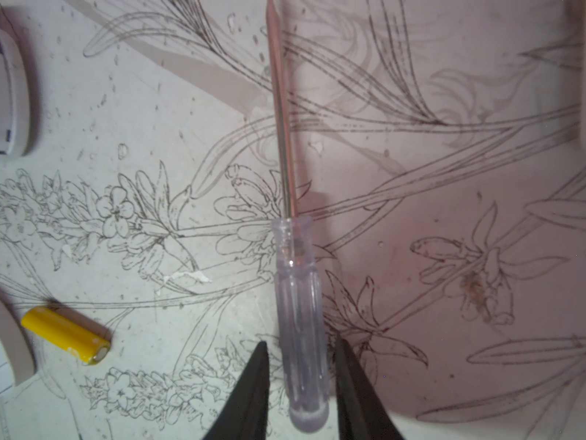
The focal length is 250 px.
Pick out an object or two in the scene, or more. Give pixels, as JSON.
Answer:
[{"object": "clear-handled screwdriver", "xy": [301, 323]}]

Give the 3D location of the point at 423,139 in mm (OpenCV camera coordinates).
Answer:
(45, -26, 83)

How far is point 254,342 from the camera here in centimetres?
10.9

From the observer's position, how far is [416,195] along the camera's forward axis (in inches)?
3.38

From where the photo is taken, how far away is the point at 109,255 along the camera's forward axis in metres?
0.12

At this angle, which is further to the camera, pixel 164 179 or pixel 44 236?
pixel 44 236

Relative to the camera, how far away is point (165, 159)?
107 mm

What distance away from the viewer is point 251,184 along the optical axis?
10.0cm

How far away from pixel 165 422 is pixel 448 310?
0.14 meters

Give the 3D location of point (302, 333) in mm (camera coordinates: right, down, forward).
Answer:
(4, 40, 94)

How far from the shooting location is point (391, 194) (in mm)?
88

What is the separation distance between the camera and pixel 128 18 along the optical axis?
0.10 metres

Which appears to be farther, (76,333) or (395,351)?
(76,333)

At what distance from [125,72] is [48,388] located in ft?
0.54

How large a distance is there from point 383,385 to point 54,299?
164 millimetres

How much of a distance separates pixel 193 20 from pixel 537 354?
0.17 metres

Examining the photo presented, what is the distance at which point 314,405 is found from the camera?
0.319 feet

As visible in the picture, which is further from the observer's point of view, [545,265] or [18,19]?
[18,19]
